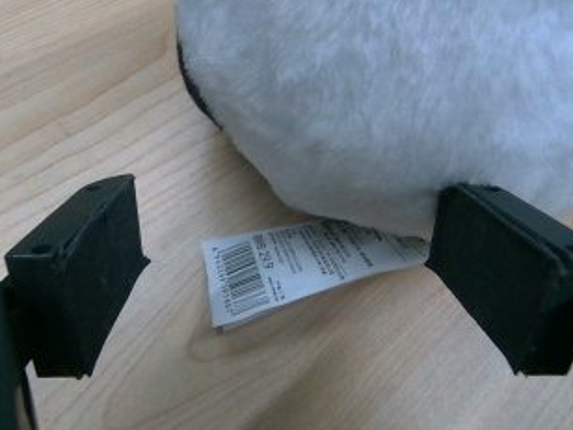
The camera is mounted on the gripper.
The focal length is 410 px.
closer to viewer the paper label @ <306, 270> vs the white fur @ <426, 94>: white fur
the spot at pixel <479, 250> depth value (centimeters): 8.7
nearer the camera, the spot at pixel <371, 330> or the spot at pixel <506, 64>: spot at pixel <506, 64>
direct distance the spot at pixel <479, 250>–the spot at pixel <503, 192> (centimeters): 1.4
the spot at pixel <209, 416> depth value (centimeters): 11.4
